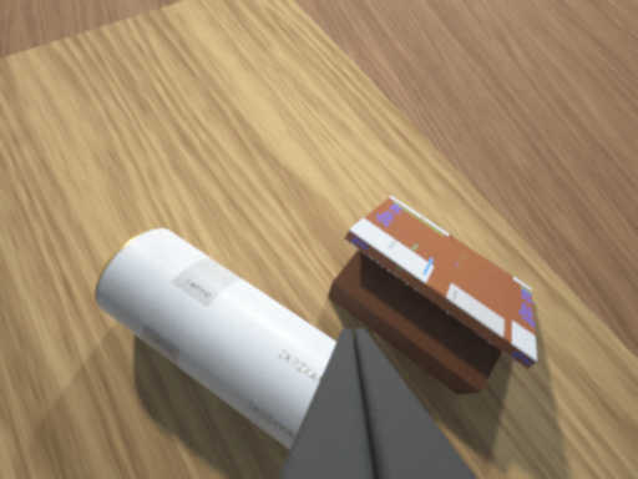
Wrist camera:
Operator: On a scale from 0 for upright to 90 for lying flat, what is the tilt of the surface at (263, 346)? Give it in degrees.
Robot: approx. 86 degrees
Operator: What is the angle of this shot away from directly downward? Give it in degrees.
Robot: approx. 25 degrees
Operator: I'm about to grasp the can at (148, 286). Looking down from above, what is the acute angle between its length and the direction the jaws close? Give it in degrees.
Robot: approx. 32 degrees
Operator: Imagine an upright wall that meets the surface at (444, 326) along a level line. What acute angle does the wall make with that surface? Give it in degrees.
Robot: approx. 90 degrees
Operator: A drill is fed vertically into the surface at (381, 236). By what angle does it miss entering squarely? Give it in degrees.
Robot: approx. 35 degrees
